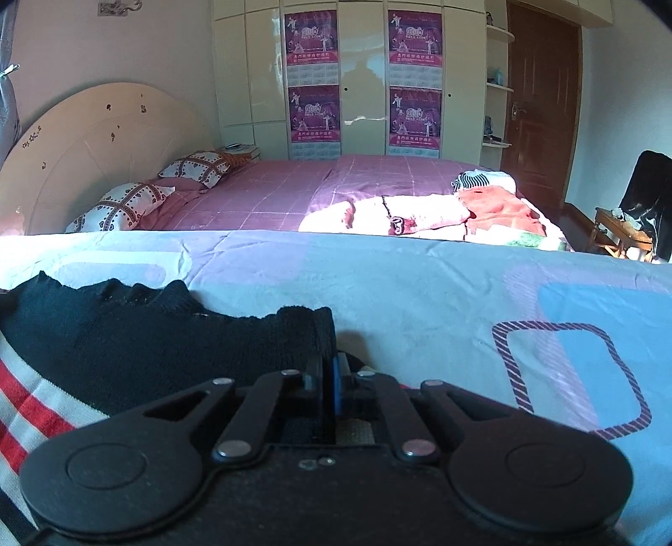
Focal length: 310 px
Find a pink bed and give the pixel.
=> (x=273, y=197)
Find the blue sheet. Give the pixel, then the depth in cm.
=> (x=420, y=302), 22.8 cm
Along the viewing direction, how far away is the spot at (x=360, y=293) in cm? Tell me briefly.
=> The camera is 23.8 cm from the spot at (x=360, y=293).
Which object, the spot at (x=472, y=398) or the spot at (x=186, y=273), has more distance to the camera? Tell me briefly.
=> The spot at (x=186, y=273).
